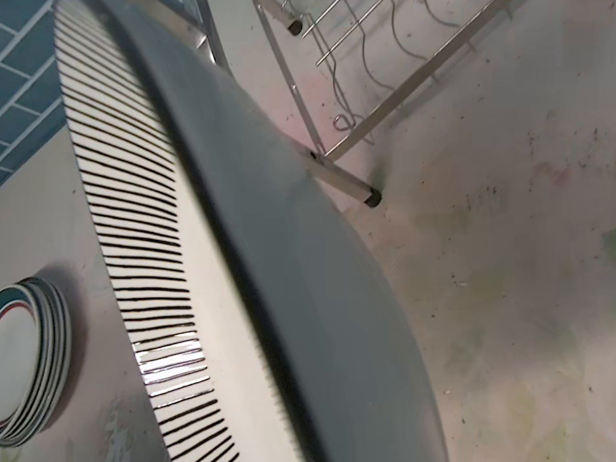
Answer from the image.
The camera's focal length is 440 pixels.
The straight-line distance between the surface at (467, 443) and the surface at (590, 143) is 22 centimetres.
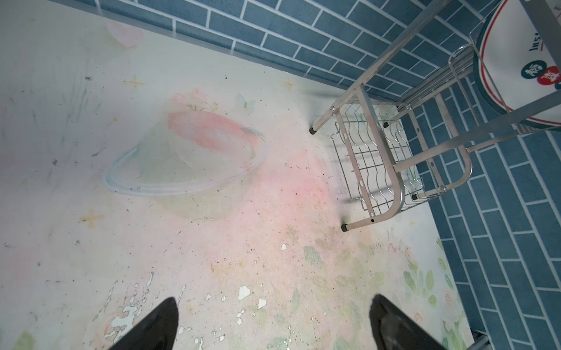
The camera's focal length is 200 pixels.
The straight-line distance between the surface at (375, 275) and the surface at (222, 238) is 34 centimetres.
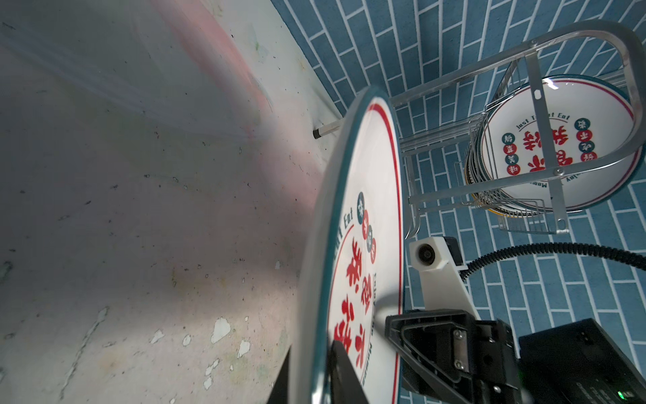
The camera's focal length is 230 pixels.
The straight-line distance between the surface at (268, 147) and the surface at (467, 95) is 65 centimetres.
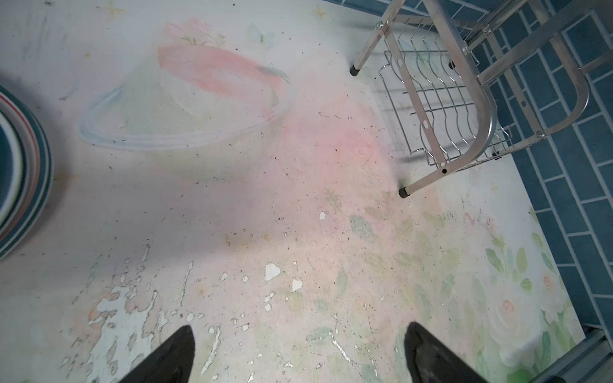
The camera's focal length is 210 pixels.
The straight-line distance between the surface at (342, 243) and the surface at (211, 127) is 22 centimetres.
